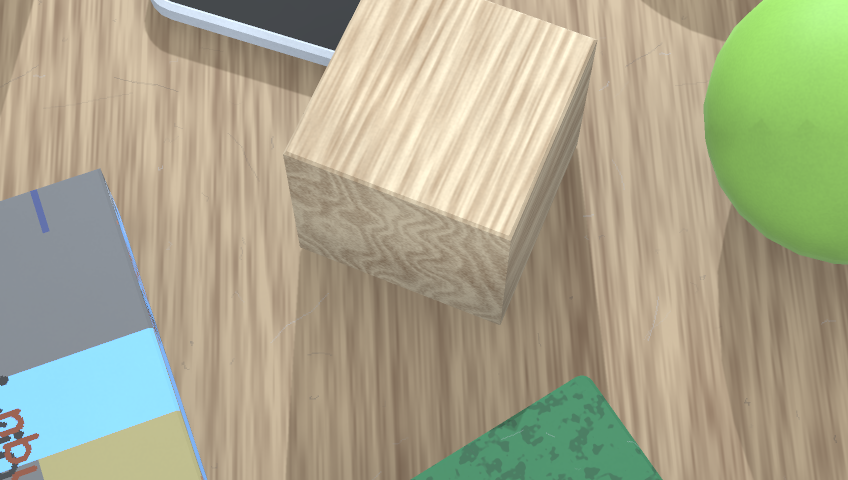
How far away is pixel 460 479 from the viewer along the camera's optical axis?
0.36m

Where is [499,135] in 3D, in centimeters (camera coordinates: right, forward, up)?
(1.8, 37.6, 2.5)

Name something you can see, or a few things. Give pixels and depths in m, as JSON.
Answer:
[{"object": "cube", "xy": [439, 146], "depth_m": 0.375}]

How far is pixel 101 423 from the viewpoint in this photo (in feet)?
1.24

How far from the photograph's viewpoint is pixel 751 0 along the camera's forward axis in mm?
457

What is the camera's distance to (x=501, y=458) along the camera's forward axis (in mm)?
367

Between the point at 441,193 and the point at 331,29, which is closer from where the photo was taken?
the point at 441,193

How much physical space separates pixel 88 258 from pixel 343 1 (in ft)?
0.35

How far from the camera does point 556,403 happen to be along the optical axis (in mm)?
373

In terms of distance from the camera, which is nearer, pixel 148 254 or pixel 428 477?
pixel 428 477

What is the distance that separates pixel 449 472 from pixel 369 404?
0.161 ft

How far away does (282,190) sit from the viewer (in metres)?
0.43

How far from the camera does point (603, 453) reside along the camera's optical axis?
368 millimetres

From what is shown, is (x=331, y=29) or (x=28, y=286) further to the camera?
(x=331, y=29)

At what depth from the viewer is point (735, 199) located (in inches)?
15.72

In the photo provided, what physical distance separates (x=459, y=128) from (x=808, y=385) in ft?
0.38

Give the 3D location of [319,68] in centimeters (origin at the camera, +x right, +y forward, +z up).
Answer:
(-2.9, 44.8, 4.8)

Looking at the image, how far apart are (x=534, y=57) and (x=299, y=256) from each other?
0.09 metres
